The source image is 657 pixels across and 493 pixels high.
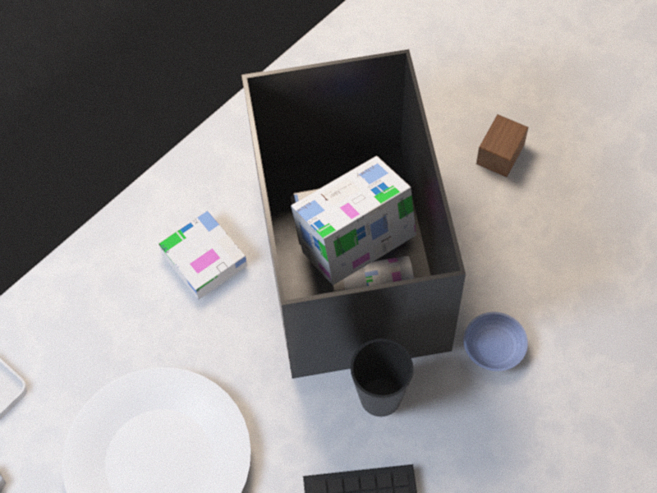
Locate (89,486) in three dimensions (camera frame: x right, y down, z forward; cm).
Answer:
(-27.9, 27.9, 140.2)

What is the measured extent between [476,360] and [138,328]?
422 mm

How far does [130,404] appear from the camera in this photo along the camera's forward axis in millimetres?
1450

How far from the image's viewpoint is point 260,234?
61.45 inches

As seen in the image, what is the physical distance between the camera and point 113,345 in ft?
4.906

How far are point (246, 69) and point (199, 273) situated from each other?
62.9 centimetres

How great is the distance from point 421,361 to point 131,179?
0.714 m

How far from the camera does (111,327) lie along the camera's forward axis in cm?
150.6

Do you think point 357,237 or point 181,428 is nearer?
point 357,237

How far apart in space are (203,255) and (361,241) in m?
0.254

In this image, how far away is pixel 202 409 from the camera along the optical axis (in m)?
1.444

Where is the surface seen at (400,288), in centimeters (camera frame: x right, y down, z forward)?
(7.7, 4.5, 128.9)

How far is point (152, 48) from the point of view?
5.844 ft

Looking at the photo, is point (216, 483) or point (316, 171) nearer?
point (216, 483)

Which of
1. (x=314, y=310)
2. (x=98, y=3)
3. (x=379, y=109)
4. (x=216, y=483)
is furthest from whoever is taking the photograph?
(x=98, y=3)

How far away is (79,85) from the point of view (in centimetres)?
170.0

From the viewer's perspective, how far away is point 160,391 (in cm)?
145.4
